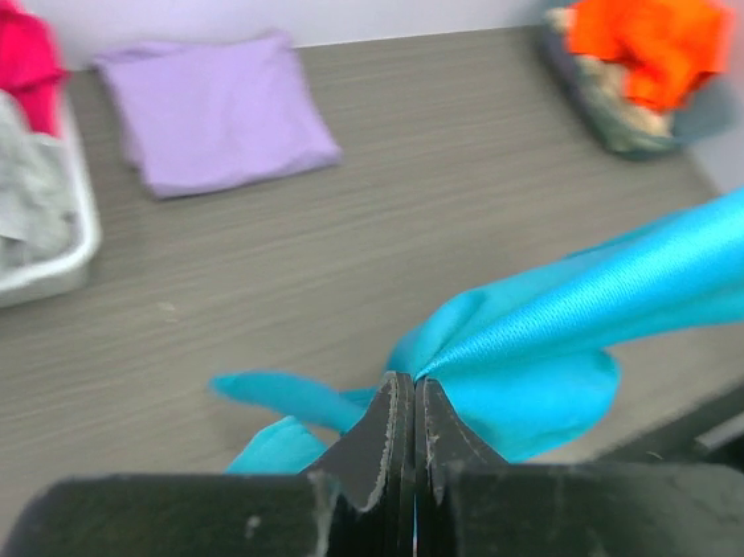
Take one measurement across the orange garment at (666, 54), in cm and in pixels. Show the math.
Physical size ≈ 19.9 cm
Edge pixels: (587, 54), (726, 54)
Size in the image = 726 - 587 = 139 px
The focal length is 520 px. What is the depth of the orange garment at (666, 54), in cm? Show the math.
Distance from the camera = focal length * physical size / size in the image = 520 * 19.9 / 139 = 74.4 cm
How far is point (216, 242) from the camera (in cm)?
60.6
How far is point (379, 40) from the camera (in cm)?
81.1
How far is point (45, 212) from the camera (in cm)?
46.3
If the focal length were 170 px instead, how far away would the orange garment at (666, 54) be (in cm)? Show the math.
Distance from the camera = focal length * physical size / size in the image = 170 * 19.9 / 139 = 24.3 cm
